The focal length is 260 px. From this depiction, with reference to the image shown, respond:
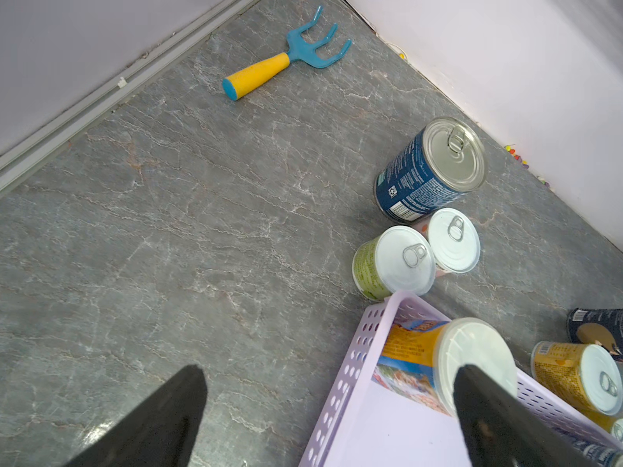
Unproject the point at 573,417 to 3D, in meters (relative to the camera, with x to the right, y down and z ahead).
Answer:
(0.282, 0.186, 0.269)

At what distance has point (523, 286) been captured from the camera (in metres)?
0.40

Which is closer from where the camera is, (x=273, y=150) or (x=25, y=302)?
(x=25, y=302)

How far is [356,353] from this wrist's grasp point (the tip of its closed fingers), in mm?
192

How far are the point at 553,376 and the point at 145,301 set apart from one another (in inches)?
19.80

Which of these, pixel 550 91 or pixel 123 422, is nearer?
pixel 123 422

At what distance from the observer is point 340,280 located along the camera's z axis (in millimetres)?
320

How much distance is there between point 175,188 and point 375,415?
0.32m

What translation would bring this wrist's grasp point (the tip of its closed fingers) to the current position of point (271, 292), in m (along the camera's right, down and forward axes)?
(-0.049, 0.012, 0.199)

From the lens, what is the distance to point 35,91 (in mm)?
298

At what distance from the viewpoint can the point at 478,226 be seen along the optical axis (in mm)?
404

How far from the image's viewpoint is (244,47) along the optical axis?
371 mm

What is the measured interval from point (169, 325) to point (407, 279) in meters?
0.24

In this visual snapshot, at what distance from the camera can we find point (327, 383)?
0.939ft

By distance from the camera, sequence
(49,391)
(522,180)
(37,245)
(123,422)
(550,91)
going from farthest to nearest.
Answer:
(522,180) → (550,91) → (37,245) → (49,391) → (123,422)

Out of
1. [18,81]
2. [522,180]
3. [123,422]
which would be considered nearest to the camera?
[123,422]

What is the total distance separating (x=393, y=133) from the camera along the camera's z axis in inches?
15.94

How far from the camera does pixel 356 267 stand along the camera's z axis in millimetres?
315

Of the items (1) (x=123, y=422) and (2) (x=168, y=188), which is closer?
(1) (x=123, y=422)

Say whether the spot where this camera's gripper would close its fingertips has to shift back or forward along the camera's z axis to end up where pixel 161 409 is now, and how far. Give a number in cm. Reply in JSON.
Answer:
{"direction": "back", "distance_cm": 1.7}

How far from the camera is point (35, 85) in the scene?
0.29 metres

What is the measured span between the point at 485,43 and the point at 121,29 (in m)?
0.52

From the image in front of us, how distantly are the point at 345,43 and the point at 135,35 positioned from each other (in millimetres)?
299

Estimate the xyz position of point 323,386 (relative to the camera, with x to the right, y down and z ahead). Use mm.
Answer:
(14, 154, 285)

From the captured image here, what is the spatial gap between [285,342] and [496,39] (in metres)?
0.52

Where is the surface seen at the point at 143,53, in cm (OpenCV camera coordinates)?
(-23.5, -23.6, 37.7)

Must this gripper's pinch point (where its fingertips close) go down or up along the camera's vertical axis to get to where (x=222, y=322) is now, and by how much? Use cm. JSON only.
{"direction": "down", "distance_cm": 3.6}
